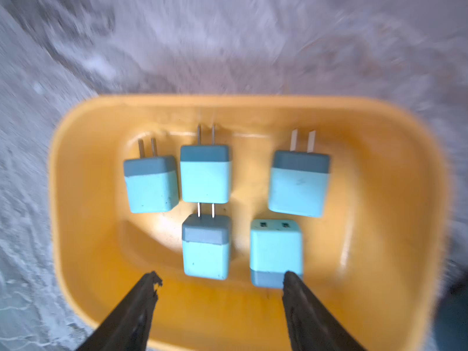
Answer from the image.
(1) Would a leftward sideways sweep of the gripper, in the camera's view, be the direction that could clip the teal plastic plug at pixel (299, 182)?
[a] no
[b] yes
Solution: a
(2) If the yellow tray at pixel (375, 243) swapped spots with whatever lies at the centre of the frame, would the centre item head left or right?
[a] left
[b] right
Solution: b
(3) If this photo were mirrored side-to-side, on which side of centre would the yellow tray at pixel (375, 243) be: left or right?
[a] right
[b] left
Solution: b
